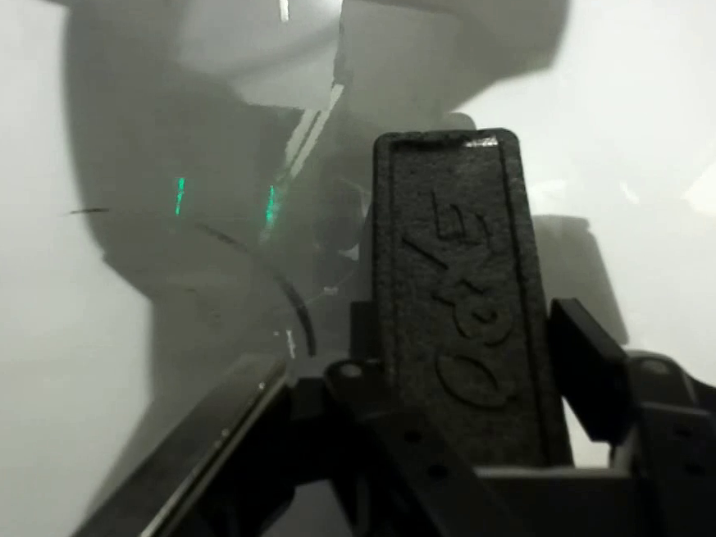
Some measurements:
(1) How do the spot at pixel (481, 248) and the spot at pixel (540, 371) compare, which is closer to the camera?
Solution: The spot at pixel (540, 371)
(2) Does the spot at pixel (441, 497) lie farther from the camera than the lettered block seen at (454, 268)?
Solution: No
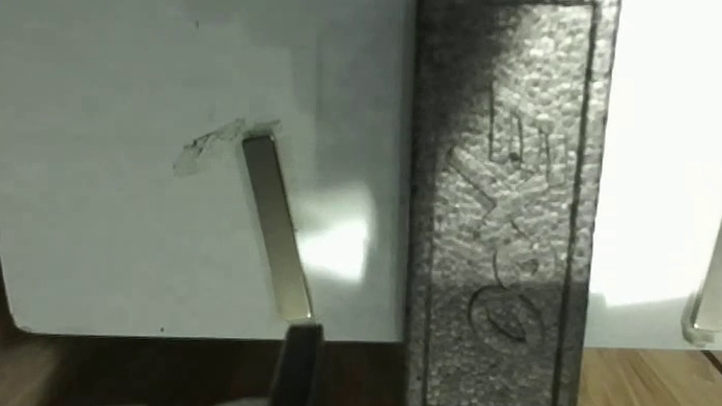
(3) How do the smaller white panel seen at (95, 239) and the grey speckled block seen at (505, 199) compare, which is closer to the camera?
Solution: The grey speckled block
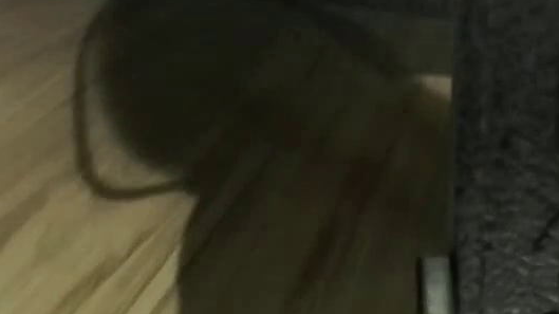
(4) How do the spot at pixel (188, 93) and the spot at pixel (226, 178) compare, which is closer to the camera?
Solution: The spot at pixel (226, 178)
